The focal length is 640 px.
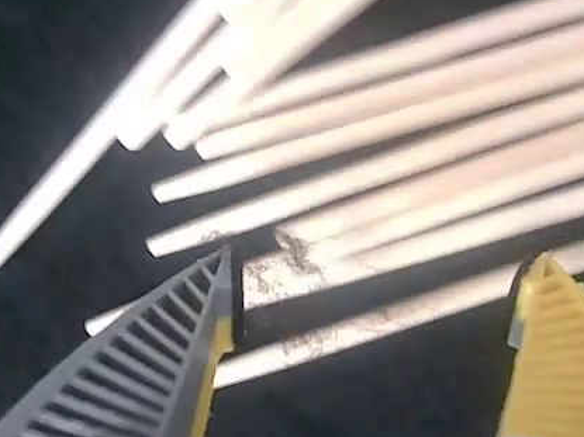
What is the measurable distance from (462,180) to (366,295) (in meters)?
0.036

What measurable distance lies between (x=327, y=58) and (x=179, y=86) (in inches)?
1.44

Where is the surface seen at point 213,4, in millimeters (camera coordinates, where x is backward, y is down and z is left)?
(-148, -50, 19)

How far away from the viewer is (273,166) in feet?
0.501

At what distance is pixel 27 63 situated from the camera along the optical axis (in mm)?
159

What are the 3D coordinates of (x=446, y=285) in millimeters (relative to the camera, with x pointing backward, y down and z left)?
(-152, 16, -36)

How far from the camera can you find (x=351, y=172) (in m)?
0.150

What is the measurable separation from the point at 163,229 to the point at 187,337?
60 mm

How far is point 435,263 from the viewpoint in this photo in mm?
151

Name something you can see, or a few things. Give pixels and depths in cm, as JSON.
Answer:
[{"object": "wooden chopsticks", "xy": [462, 114], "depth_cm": 14.3}]

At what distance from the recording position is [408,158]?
14.7 centimetres

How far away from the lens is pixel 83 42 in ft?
0.511

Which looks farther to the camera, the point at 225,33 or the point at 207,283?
the point at 225,33

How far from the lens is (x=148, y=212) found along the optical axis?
6.35 inches

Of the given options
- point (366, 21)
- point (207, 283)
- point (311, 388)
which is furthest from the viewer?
point (311, 388)

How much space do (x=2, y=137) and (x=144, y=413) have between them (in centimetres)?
10.3

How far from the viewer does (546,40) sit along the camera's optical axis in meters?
0.137

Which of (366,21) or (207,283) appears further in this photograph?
(366,21)
